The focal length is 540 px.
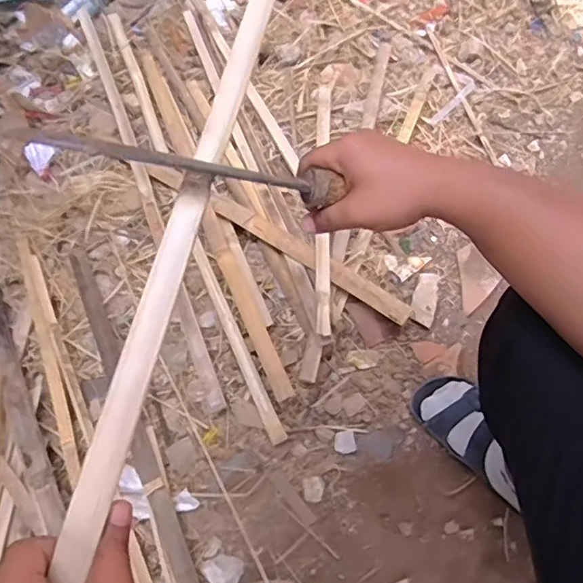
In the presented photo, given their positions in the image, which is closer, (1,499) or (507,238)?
(507,238)

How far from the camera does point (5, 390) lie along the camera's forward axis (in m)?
0.875

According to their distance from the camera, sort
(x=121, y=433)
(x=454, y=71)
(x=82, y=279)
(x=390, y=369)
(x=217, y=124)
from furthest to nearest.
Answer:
(x=454, y=71), (x=82, y=279), (x=390, y=369), (x=217, y=124), (x=121, y=433)

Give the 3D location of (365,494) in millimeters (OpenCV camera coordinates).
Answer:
(113, 297, 797)

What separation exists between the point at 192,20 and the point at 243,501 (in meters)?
0.994

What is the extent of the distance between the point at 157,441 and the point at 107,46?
863 mm

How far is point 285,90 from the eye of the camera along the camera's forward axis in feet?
3.606

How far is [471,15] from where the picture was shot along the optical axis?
1.130 metres

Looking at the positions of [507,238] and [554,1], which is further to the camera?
[554,1]

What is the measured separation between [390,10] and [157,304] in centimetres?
100.3

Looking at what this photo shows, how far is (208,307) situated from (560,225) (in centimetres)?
66.1

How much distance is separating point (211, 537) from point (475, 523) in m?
0.373

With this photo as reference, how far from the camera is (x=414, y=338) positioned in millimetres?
871

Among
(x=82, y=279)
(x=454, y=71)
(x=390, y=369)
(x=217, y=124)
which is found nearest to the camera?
(x=217, y=124)

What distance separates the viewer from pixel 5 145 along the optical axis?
1.108 m

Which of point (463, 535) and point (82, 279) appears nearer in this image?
point (463, 535)

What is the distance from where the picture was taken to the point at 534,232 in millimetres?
367

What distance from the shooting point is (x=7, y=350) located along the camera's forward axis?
0.912 meters

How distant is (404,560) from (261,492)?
225 millimetres

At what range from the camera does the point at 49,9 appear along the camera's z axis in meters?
1.284

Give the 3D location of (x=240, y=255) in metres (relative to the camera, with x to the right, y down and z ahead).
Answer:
(-0.082, -0.063, 0.940)

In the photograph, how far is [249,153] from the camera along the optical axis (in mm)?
1034

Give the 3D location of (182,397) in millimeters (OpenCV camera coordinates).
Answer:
(-164, 164, 875)
